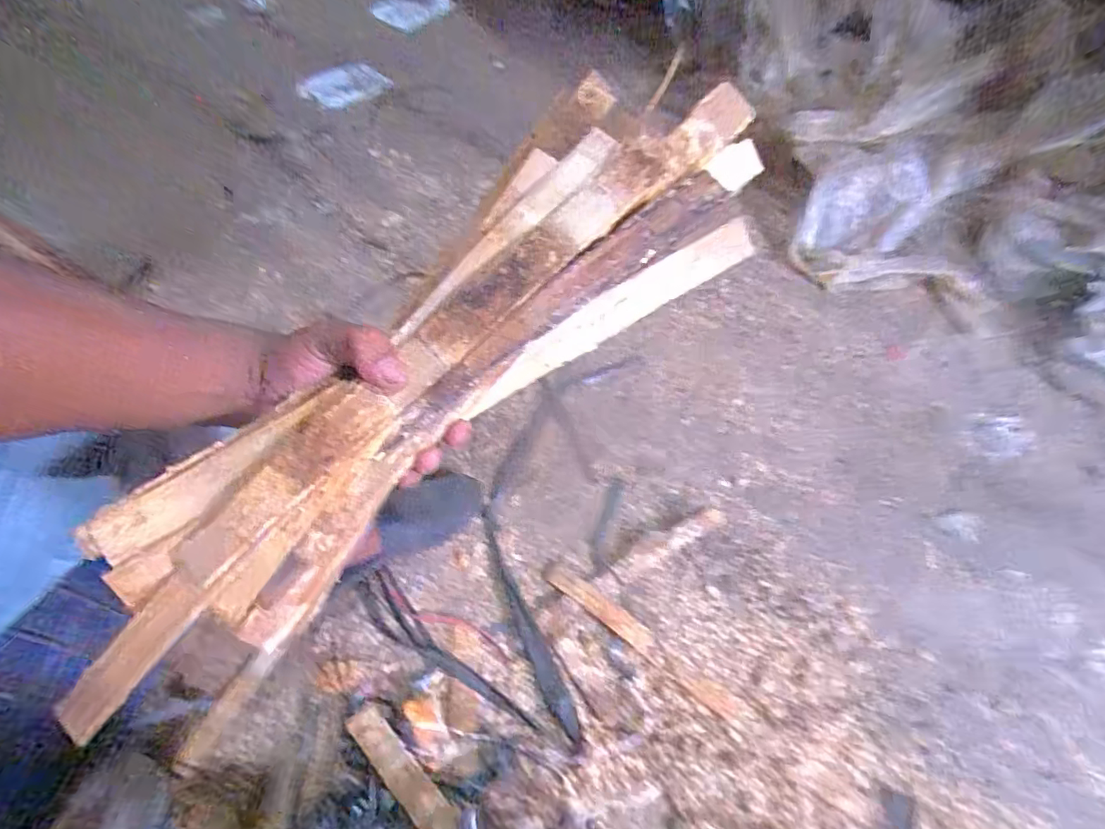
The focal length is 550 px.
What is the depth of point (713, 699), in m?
0.680
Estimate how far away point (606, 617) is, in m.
0.750
